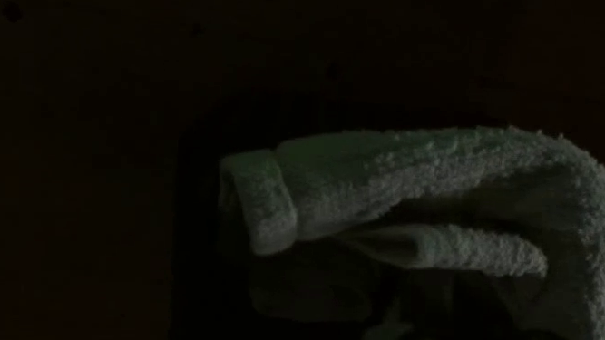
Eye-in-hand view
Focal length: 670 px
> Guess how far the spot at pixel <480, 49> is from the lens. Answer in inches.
Depth: 13.2 inches.
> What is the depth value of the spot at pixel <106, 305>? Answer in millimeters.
It's 377 millimeters away.
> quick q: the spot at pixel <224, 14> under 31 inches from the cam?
Yes
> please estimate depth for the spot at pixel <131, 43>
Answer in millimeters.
341 millimeters, roughly.
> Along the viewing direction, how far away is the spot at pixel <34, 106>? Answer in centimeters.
Roughly 35.0 centimeters.
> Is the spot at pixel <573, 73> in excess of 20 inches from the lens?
No
